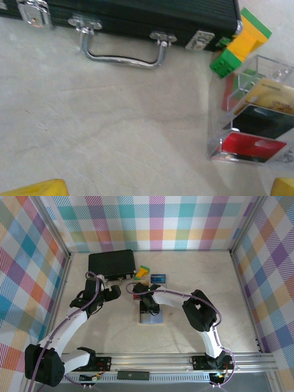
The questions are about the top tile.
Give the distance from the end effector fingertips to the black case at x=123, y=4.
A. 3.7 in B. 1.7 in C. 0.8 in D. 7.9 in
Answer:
D.
